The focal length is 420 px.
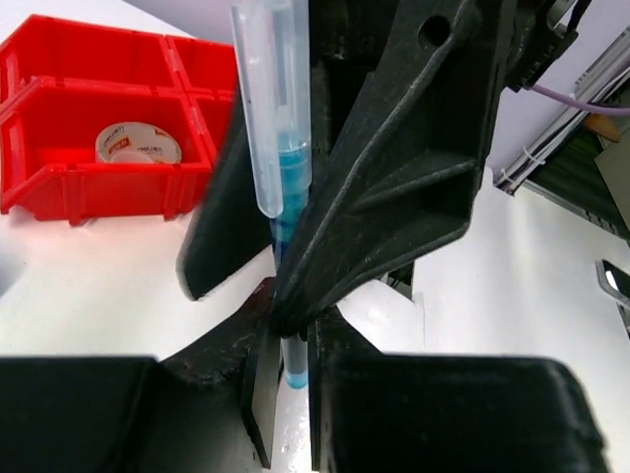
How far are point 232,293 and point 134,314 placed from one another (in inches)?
3.74

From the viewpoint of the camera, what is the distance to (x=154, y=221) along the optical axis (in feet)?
1.447

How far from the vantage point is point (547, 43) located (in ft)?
0.707

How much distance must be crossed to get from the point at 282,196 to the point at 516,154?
2.513 feet

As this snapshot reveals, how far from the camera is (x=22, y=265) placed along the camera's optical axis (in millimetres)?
359

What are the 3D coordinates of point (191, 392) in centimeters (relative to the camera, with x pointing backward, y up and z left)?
(-4.3, -1.6, 1.3)

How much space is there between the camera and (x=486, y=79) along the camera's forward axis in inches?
4.59

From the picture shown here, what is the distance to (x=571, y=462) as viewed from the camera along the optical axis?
1.14 inches

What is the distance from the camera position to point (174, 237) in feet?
1.438

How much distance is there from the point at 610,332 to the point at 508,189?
29.3cm

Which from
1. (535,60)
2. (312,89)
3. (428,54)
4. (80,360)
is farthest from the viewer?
(535,60)

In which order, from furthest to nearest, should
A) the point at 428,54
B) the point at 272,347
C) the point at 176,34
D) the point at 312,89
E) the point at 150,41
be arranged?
the point at 176,34 > the point at 150,41 > the point at 312,89 > the point at 272,347 > the point at 428,54

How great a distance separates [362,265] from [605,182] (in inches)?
166.81

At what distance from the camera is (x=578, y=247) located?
0.763 metres

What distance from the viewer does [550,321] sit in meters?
0.594

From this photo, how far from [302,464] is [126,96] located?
1.285 ft

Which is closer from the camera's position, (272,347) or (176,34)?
(272,347)

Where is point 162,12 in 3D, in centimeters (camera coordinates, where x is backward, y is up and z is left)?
(-73.3, 39.2, 26.6)

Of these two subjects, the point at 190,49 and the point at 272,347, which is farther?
the point at 190,49

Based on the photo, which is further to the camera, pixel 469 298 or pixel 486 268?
pixel 486 268

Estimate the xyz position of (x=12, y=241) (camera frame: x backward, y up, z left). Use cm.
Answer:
(-36.8, -0.5, 27.0)

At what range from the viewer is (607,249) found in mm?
801

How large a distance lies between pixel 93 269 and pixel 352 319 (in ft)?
0.861
